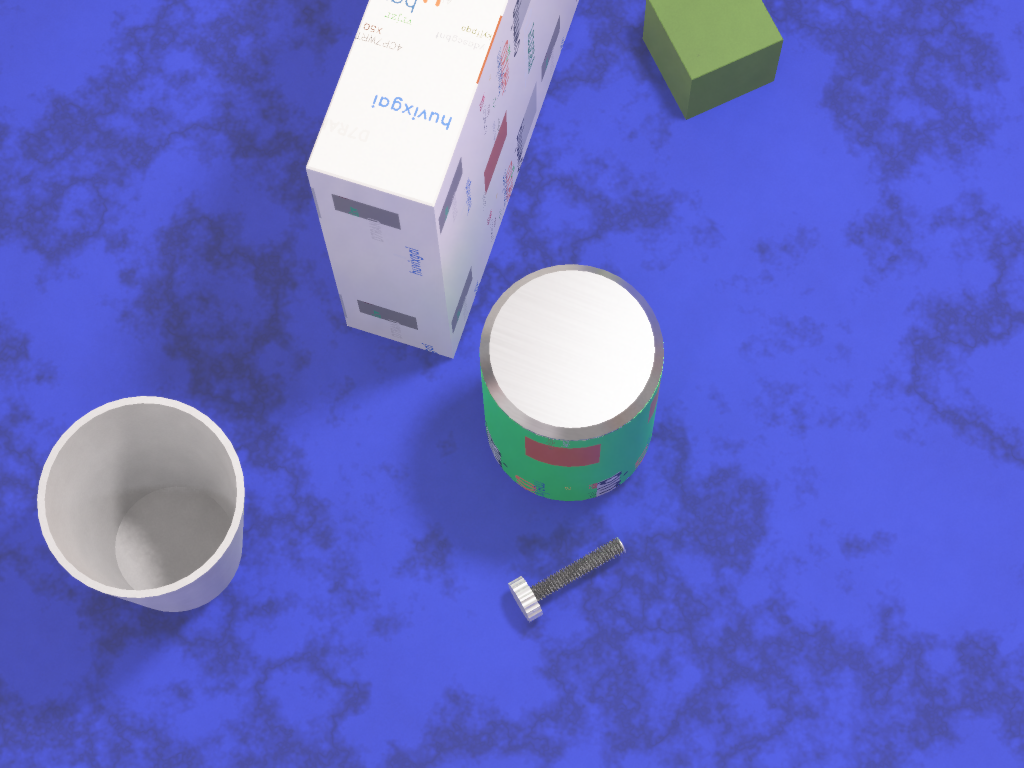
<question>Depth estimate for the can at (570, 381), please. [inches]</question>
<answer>36.5 in.</answer>
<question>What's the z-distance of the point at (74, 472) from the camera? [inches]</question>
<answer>37.8 in.</answer>
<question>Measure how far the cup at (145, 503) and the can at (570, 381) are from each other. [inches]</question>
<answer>8.5 in.</answer>
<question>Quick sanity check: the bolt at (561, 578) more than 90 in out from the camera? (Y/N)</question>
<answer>N.</answer>
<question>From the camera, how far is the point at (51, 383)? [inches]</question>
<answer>41.1 in.</answer>
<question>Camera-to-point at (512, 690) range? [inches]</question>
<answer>39.5 in.</answer>
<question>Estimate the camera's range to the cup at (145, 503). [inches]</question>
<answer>40.3 in.</answer>
